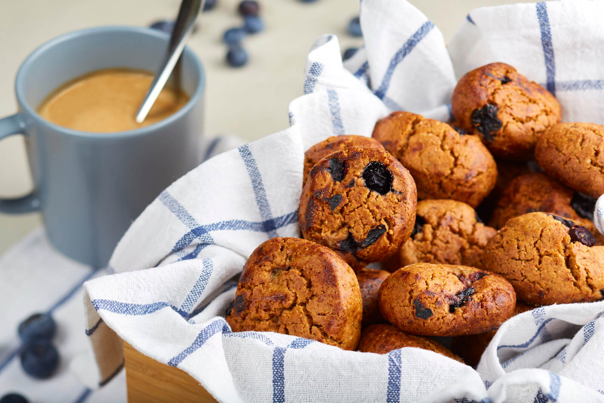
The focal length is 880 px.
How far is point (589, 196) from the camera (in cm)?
33.9
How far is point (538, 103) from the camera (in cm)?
35.8
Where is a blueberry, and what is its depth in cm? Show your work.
Position in the image: (40, 359)
Edges: (34, 377), (45, 340)
Size in the image = √((45 − 34)² + (377 − 340)²) = 39 px
Real size ≈ 1.8 cm
Depth = focal length × real size / size in the image = 880 × 1.8 / 39 = 40.6 cm
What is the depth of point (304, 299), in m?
0.30
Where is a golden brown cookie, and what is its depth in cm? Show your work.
Position in the image: (446, 300)
Edges: (379, 298), (515, 301)
Size in the image = √((515 − 379)² + (301 − 298)²) = 136 px
Real size ≈ 4.6 cm
Depth = focal length × real size / size in the image = 880 × 4.6 / 136 = 29.8 cm
